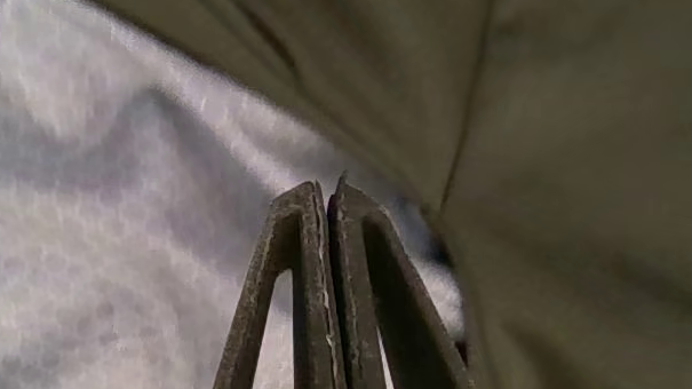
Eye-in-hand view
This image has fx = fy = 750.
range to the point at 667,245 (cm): 30.1
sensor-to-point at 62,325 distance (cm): 21.5
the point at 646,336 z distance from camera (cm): 26.9
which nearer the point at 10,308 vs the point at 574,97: point at 10,308
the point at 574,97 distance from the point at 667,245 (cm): 7.1
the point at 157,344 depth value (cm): 22.5
